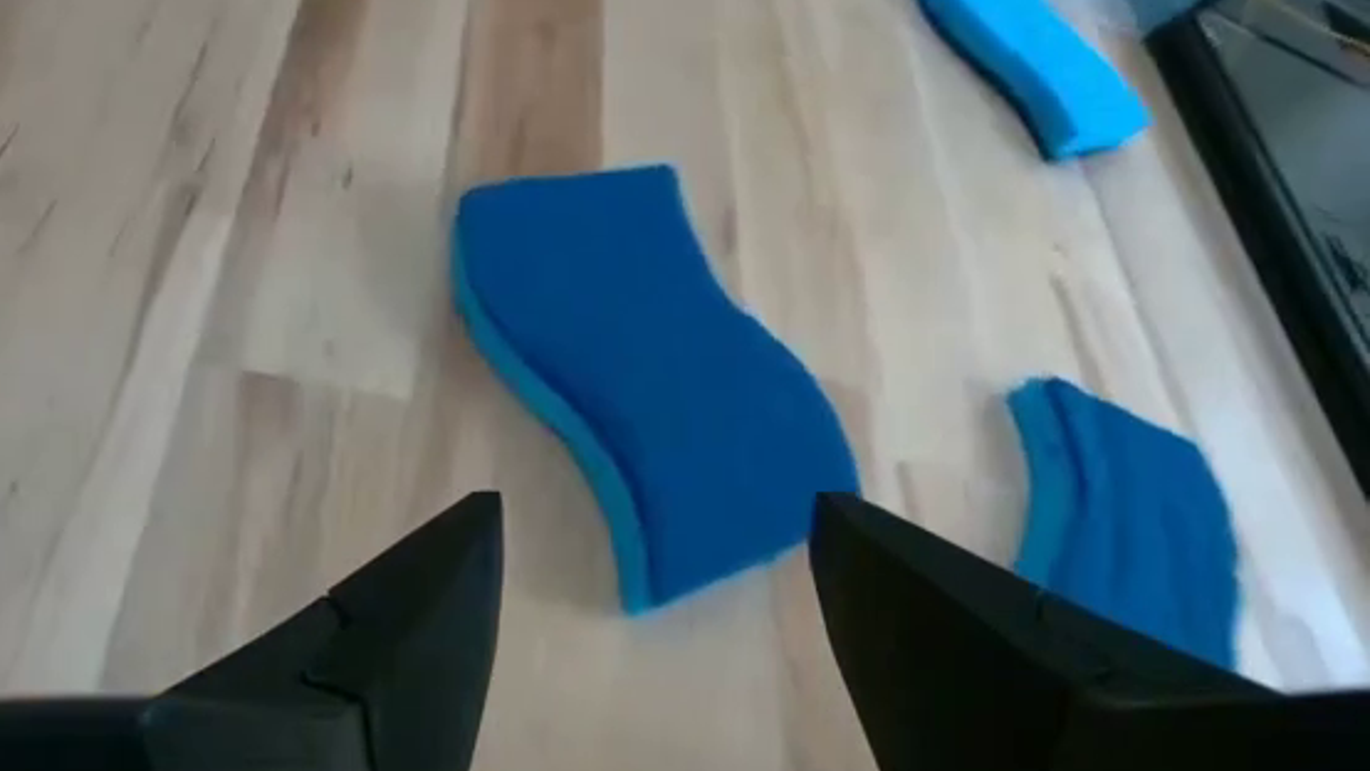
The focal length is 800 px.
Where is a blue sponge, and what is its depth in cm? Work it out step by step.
Pixel: (686, 406)
Endpoints: (542, 179), (759, 562)
Apparent size = sqrt((759 - 542)**2 + (562 - 179)**2) = 440 px
Actual size ~ 10.4 cm
Depth = focal length * actual size / apparent size = 800 * 10.4 / 440 = 18.9 cm
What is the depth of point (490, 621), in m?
0.10
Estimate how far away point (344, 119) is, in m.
0.20
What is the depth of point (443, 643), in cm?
7.7
